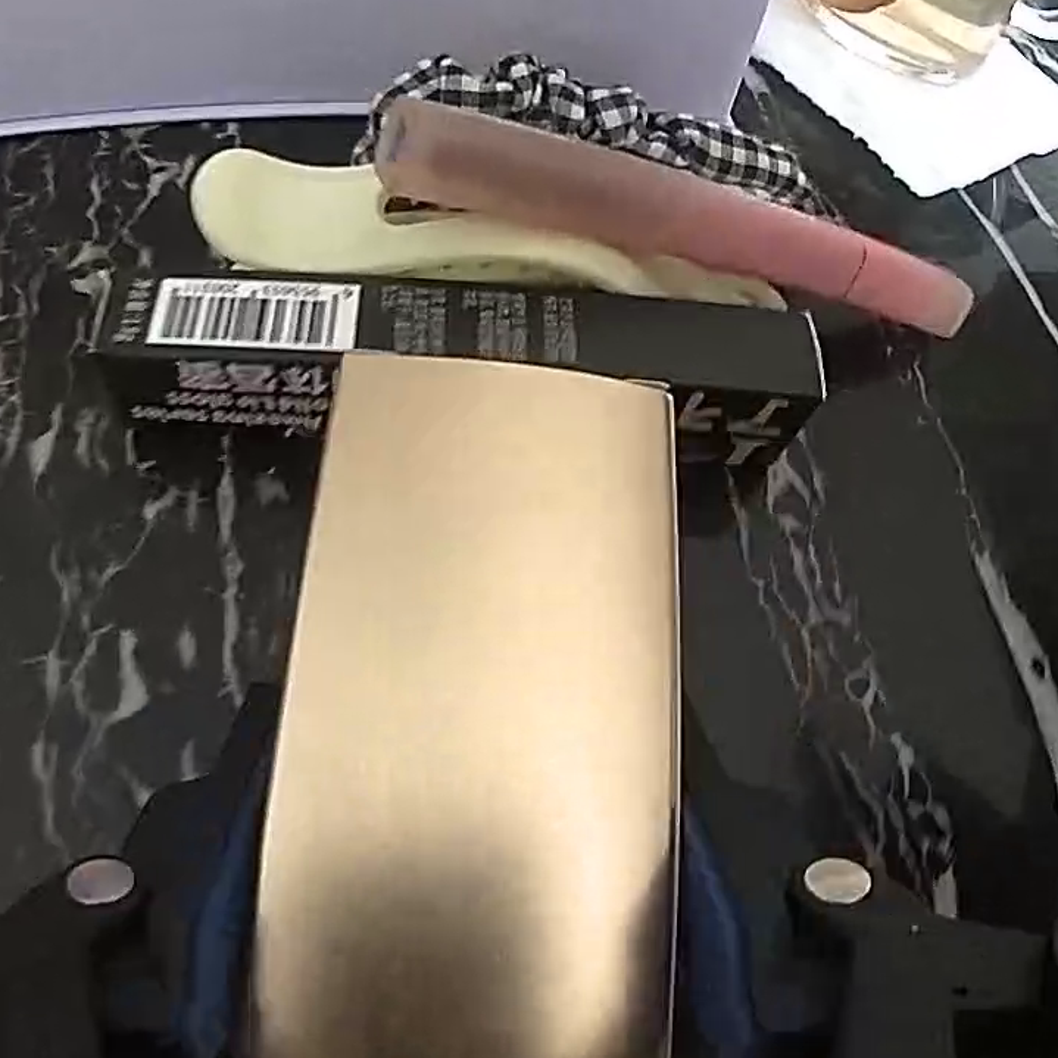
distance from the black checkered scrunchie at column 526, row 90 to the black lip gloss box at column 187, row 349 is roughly 7.4 cm
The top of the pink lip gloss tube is 5.1 cm above the tabletop.
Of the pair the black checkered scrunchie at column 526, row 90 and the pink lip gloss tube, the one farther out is the black checkered scrunchie.
